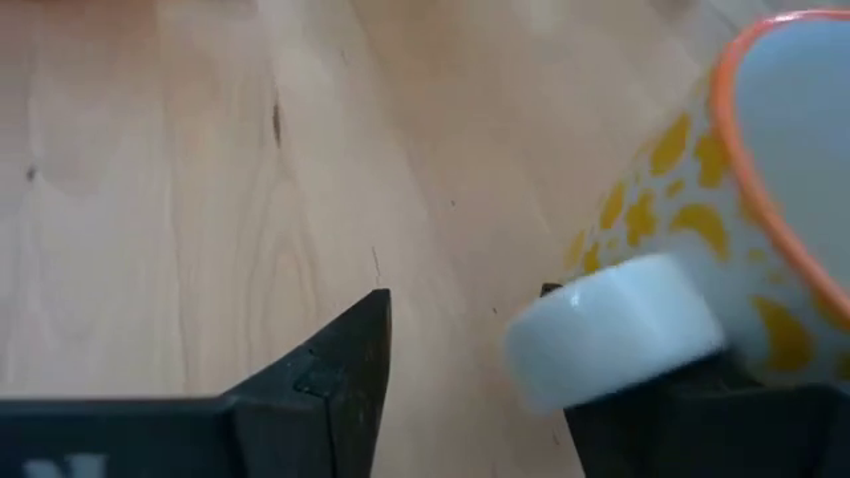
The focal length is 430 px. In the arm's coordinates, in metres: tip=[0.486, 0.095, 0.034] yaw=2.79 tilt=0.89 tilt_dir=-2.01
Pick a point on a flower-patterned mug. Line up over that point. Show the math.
Flower-patterned mug: at (709, 254)
Going straight down, the gripper lands at: (440, 359)
Gap right in the picture ≈ 0.028 m
Gap up in the picture ≈ -0.008 m, ignoring height (the point only appears above the landing spot because of the viewpoint)
Picture right, in the arm's axes = (cos(yaw), sin(yaw)) = (cos(2.79), sin(2.79)) = (-0.939, 0.344)
Picture up, in the arm's axes = (-sin(yaw), cos(yaw)) = (-0.344, -0.939)
Move = gap right × picture right + gap up × picture up = 0.028 × (-0.939, 0.344) + (-0.008) × (-0.344, -0.939) = (-0.024, 0.017) m
Goal = tip + move = (0.486, 0.095) + (-0.024, 0.017) = (0.462, 0.112) m
Distance to move = √((-0.024)² + 0.017²) = 0.029 m
Lined up before the move (within 0.02 m)? 0.029 ≥ 0.02, so no
